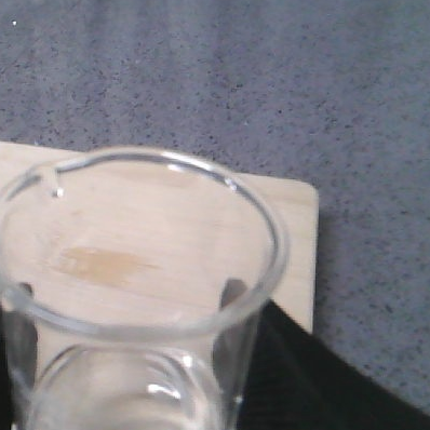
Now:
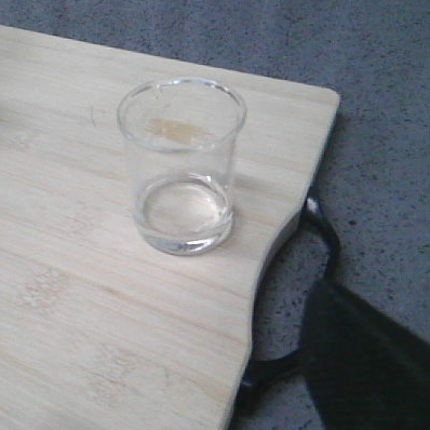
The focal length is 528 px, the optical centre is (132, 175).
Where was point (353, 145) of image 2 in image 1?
[346, 256]
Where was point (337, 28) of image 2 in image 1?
[286, 95]
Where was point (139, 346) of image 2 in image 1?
out of view
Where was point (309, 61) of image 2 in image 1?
[261, 138]
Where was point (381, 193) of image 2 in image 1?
[406, 335]
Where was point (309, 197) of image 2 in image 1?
hidden
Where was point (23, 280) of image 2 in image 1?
out of view
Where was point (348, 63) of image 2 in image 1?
[309, 138]
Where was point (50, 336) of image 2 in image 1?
out of view
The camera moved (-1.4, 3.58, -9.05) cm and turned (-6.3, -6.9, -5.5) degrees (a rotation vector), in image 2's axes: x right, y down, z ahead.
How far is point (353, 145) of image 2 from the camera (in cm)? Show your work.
Same point in image 1: (346, 256)
Lens distortion: small
With the camera's turn undone = (346, 256) rotated by (6.3, 6.9, 5.5) degrees = (414, 224)
Parallax in y = 224 - 145 = 79 px
Pixels from centre = 224 - 175 = 49 px
Depth = (focal length * move down - pixels from centre * move ahead) / parallax = (528 * 3.58 - 49 * (-9.05)) / 79 = (1890.24 - (-443.45)) / 79 = 2333.69 / 79 = 29.5 cm
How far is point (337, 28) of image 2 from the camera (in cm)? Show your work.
Same point in image 1: (286, 95)
Lens distortion: small
With the camera's turn undone = (286, 95) rotated by (6.3, 6.9, 5.5) degrees = (373, 49)
Parallax in x = 373 - 337 = 36 px
Pixels from centre = 373 - 132 = 241 px
Depth = (focal length * move right - pixels from centre * move ahead) / parallax = (528 * (-1.4) - 241 * (-9.05)) / 36 = (-739.2 - (-2181.05)) / 36 = 1441.85 / 36 = 40.1 cm
